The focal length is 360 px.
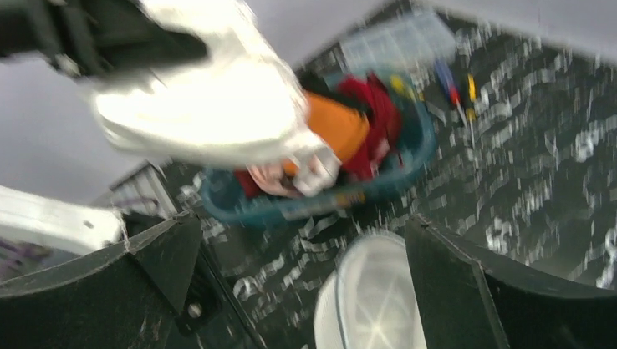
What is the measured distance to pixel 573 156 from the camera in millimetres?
502

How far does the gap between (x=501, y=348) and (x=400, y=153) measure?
1.579 ft

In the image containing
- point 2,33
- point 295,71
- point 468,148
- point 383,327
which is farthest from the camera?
point 295,71

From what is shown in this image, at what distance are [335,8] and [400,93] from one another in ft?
1.129

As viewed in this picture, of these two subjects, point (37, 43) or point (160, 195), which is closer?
point (37, 43)

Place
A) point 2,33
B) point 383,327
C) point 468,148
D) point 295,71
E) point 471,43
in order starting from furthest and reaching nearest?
point 295,71, point 471,43, point 468,148, point 383,327, point 2,33

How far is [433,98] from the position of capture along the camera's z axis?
2.143 feet

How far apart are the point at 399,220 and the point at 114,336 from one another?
47.8cm

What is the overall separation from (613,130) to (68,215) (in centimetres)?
75.3

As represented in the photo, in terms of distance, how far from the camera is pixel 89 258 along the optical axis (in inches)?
3.77

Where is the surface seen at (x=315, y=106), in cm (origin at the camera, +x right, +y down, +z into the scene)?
(1.1, -10.4, 55.6)

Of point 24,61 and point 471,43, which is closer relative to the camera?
point 24,61

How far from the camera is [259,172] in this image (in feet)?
2.006

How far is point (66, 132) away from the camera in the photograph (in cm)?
66.4

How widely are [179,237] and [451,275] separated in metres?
0.089

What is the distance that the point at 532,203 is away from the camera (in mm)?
481

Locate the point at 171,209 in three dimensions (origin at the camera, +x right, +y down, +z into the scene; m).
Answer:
(-0.258, 0.067, 0.691)

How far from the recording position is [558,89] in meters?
0.580

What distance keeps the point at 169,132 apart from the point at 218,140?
0.117ft

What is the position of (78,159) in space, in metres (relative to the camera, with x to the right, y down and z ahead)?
(-0.440, -0.030, 0.702)

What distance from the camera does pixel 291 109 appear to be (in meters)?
0.290

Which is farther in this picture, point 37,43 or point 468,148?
point 468,148

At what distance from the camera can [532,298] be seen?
0.200 feet
